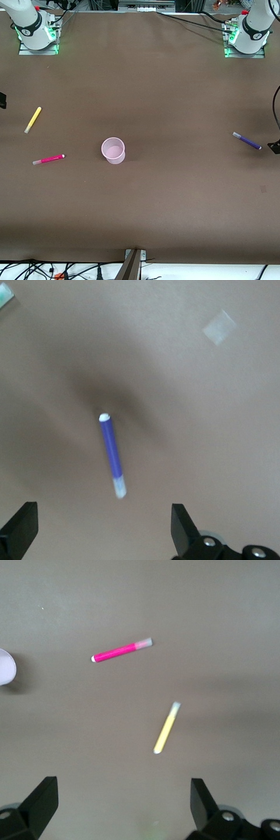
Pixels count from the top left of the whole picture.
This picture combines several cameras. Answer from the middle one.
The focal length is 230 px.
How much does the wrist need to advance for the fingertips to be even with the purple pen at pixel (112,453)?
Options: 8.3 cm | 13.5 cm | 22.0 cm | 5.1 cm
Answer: 13.5 cm
